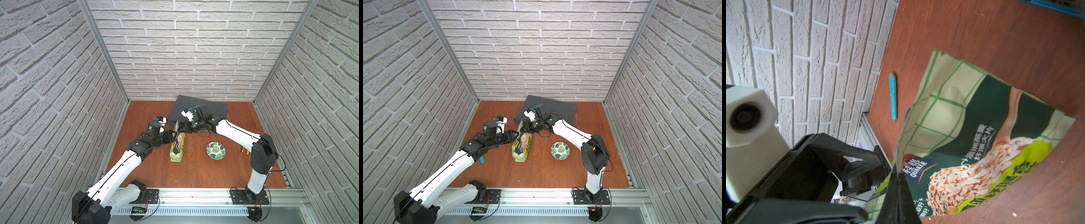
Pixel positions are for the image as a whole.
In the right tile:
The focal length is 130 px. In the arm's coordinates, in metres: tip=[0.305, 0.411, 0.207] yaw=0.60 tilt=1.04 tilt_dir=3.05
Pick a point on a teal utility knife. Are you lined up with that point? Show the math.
Teal utility knife: pixel (893, 97)
Spot straight below the gripper: (991, 151)
Offset right in the image ≈ -0.268 m
Offset up in the image ≈ 0.130 m
Image right, in the arm's axes = (cos(yaw), sin(yaw)) = (cos(0.60), sin(0.60)) = (0.825, 0.565)
Image up, in the arm's axes = (-sin(yaw), cos(yaw)) = (-0.565, 0.825)
Move = offset right × image right + offset up × image up = -0.268 × (0.825, 0.565) + 0.130 × (-0.565, 0.825) = (-0.295, -0.044) m
Target = tip + move = (0.305, 0.411) + (-0.295, -0.044) = (0.010, 0.367) m
Length of the move = √((-0.295)² + (-0.044)²) = 0.298 m
Lined up (within 0.02 m)? 0.298 ≥ 0.02, so no
